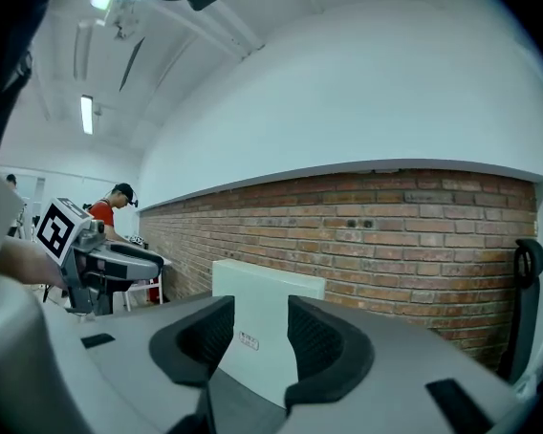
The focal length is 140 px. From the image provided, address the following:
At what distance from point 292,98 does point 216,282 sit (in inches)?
35.55

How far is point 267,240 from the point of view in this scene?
2.696ft

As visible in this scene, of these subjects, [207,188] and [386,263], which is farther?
[207,188]

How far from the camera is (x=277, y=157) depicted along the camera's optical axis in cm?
67.7

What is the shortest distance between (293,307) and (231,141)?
1003 mm

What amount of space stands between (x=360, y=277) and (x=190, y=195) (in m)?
1.349

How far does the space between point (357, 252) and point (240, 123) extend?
1.000 metres

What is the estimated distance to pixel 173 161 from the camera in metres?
1.441

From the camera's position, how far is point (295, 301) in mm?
93

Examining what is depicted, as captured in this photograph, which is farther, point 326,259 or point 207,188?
point 207,188

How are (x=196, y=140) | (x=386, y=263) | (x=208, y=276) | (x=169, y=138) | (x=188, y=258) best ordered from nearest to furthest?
1. (x=386, y=263)
2. (x=208, y=276)
3. (x=196, y=140)
4. (x=188, y=258)
5. (x=169, y=138)

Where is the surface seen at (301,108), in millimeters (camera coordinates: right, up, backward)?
(155, 542, -630)

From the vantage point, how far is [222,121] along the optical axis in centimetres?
97.6

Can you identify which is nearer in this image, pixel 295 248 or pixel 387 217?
pixel 387 217

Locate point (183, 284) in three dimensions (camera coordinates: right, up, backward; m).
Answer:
(-0.960, -0.731, -1.318)

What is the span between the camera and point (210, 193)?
3.821 feet

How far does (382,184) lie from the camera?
1.787 ft

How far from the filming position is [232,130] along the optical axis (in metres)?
0.887

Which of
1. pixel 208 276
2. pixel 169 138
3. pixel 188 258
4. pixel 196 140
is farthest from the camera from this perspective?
pixel 169 138

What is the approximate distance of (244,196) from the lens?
3.125 feet

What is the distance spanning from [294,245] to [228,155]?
0.694 metres

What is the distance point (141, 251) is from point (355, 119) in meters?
0.801

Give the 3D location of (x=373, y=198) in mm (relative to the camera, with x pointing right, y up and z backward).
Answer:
(442, 85, -563)
